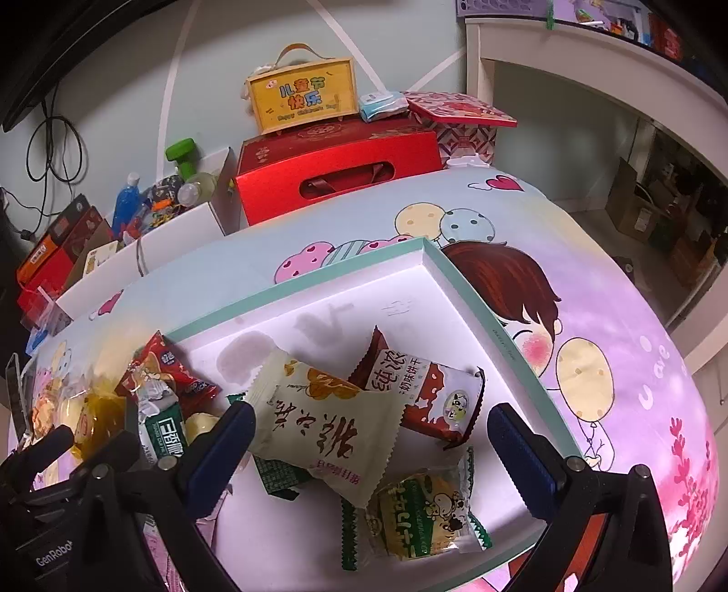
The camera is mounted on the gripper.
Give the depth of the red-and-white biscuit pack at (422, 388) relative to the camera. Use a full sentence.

The distance from the camera to the red-and-white biscuit pack at (422, 388) is 6.0 inches.

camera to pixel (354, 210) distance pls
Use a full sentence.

From the viewpoint of this photo, pixel (354, 210) is 12.3 inches away.

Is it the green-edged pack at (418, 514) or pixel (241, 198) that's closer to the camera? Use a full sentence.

Between the green-edged pack at (418, 514) and pixel (241, 198), the lens is nearest to the green-edged pack at (418, 514).

